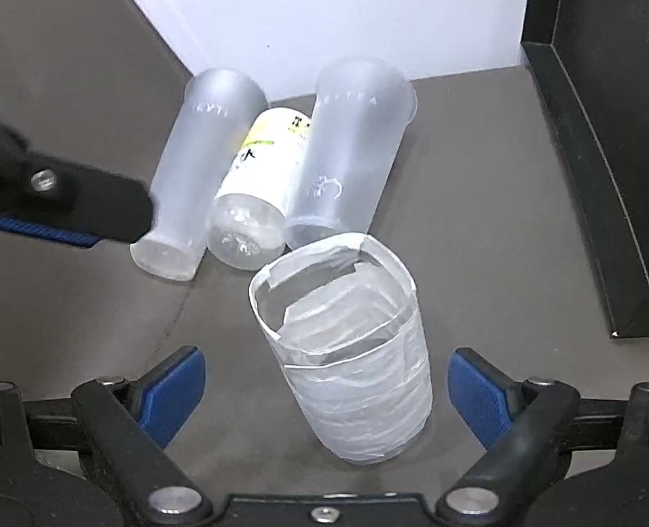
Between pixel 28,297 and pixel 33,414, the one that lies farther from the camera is pixel 28,297.
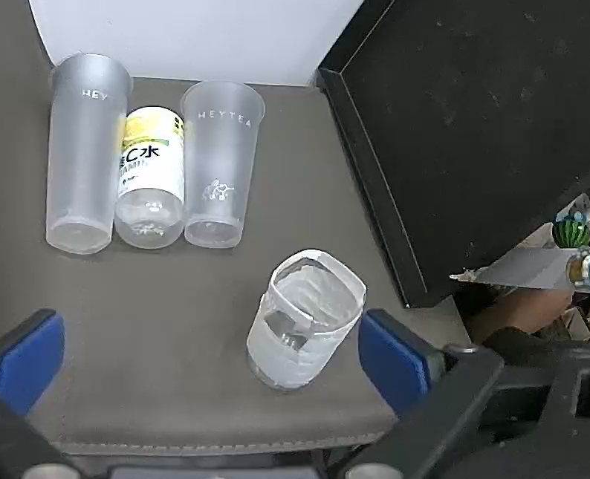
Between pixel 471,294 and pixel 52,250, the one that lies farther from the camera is pixel 471,294.
